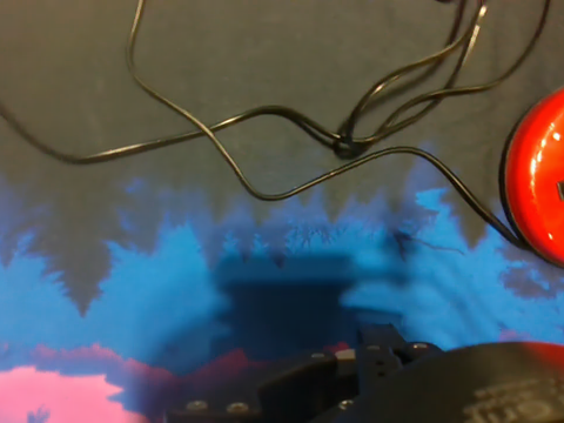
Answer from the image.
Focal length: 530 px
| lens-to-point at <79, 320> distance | 36.0 centimeters. |
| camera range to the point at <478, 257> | 39.7 centimeters. |
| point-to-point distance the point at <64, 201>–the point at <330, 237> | 18.3 centimeters. |
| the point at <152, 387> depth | 36.9 centimeters. |
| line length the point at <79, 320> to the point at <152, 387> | 6.8 centimeters. |
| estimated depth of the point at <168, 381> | 37.0 centimeters. |
